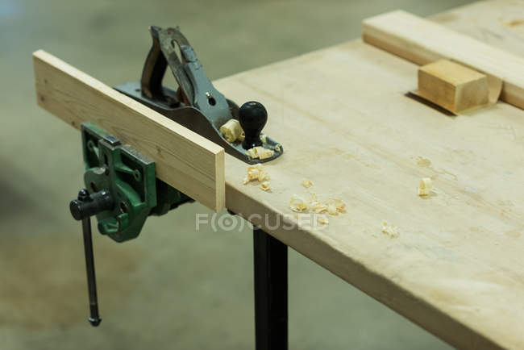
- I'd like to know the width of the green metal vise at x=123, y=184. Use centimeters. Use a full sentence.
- The real width of the green metal vise at x=123, y=184 is roughly 16.2 centimeters.
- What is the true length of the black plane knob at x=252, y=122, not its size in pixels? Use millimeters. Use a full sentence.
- From one end to the other, the black plane knob at x=252, y=122 is roughly 64 millimeters.
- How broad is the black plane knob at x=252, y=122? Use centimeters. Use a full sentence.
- Edge to edge, the black plane knob at x=252, y=122 spans 3.6 centimeters.
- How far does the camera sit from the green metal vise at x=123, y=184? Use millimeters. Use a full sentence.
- Along the camera's viewing axis, the green metal vise at x=123, y=184 is 1616 millimeters out.
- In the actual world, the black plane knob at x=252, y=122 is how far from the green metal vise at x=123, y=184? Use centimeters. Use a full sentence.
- The straight-line distance between the black plane knob at x=252, y=122 and the green metal vise at x=123, y=184 is 21.6 centimeters.
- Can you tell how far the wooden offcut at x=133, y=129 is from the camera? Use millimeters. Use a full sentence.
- Seen from the camera, the wooden offcut at x=133, y=129 lies at a depth of 1593 millimeters.
